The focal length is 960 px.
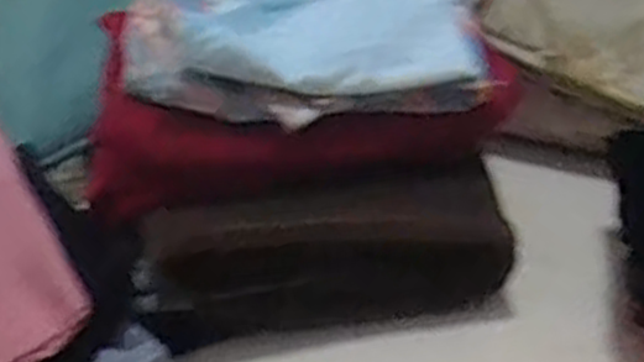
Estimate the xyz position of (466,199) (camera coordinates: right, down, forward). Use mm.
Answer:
(96, 12, 638)

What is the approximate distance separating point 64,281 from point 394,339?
8.45 inches

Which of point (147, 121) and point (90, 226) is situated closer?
point (147, 121)

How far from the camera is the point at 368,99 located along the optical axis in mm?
596

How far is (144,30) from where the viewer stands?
2.121 feet

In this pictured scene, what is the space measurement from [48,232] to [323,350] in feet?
0.635

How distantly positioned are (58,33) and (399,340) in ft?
1.134

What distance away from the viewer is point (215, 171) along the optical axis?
1.934ft

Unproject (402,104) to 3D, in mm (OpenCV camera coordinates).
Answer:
(50, -48, 603)

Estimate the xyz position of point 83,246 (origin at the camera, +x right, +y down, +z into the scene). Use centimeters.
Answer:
(-17.5, 4.8, 70.0)

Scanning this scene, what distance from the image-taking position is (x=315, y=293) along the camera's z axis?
623 millimetres

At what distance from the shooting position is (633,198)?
0.606 m

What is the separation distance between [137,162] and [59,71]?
0.168 meters

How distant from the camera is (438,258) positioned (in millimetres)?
615

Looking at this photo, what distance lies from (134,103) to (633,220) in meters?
0.320

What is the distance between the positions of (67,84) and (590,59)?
1.287ft

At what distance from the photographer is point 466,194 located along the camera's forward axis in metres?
0.640

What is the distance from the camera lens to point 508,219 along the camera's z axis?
0.682m

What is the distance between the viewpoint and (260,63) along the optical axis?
577 millimetres

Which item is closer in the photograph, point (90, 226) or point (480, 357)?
point (480, 357)

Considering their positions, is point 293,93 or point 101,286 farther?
point 101,286
